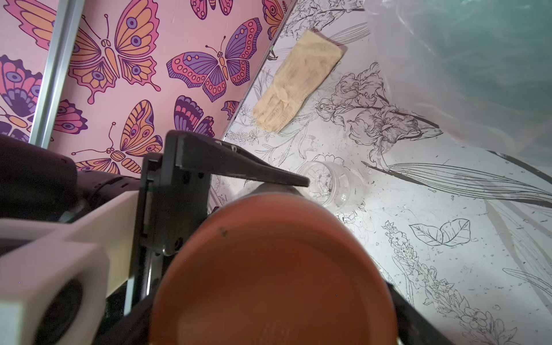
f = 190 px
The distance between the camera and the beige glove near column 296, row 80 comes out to 47 cm.
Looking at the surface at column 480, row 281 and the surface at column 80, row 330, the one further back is the surface at column 480, row 281.
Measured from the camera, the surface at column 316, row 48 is 45 cm away.
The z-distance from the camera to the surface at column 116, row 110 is 50 cm.
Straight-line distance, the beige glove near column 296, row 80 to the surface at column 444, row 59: 39 cm.
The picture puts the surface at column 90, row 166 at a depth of 54 cm.
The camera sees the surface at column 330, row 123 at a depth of 40 cm.
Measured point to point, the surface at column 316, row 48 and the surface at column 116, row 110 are 52 cm apart.
